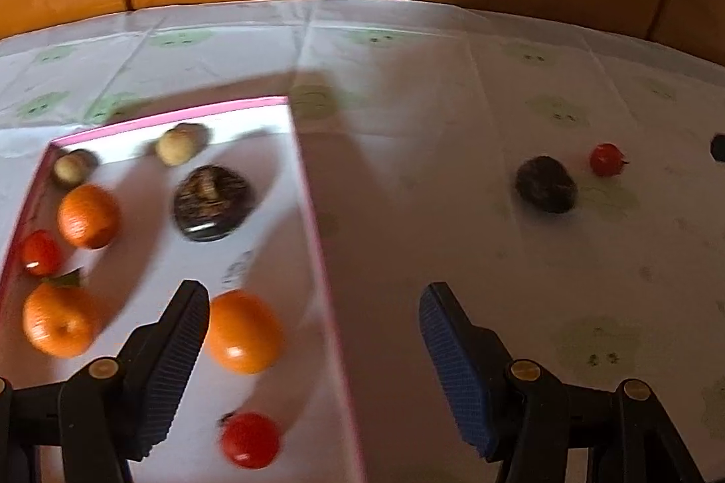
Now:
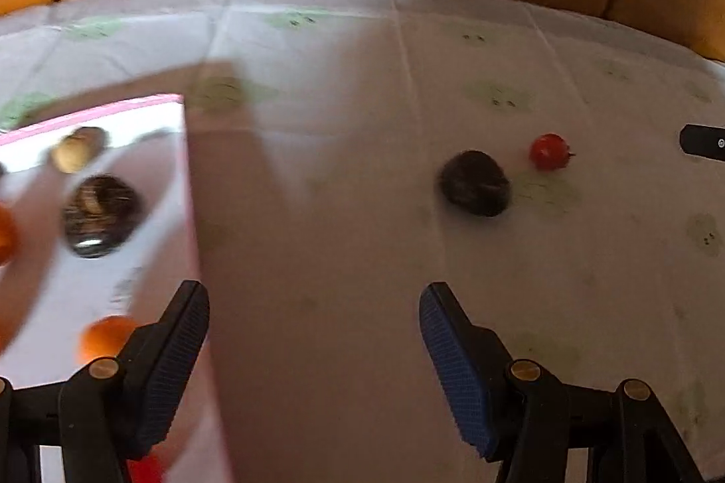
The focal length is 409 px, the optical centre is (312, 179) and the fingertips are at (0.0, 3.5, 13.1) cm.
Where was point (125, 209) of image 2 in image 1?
[238, 197]
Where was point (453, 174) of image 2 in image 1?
[529, 175]
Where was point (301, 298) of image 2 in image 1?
[403, 280]
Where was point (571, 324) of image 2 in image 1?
[631, 311]
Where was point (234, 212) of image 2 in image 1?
[339, 203]
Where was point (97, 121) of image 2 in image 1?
[200, 119]
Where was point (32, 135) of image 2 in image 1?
[131, 129]
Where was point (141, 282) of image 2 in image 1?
[250, 264]
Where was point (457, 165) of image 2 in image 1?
[532, 167]
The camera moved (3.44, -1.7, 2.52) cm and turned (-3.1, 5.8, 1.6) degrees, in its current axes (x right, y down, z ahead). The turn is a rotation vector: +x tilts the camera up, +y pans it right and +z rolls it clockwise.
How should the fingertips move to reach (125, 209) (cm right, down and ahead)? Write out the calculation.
Same point in image 1: (238, 197)
Lens distortion: too large to triangulate
Depth: about 19.6 cm
Right of the camera: about -9.8 cm
Down from the camera: about 1.6 cm
Offset = (right, down, depth) - fingertips = (-9.8, 1.6, 19.6) - (0.0, 3.5, 13.1) = (-9.8, -1.9, 6.5) cm
Would the fingertips close on that exact spot? no
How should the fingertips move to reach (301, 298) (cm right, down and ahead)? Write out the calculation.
Same point in image 1: (403, 280)
Lens distortion: too large to triangulate
Depth: about 19.3 cm
Right of the camera: about -0.6 cm
Down from the camera: about 5.8 cm
Offset = (right, down, depth) - fingertips = (-0.6, 5.8, 19.3) - (0.0, 3.5, 13.1) = (-0.6, 2.3, 6.2) cm
Would the fingertips close on that exact spot? no
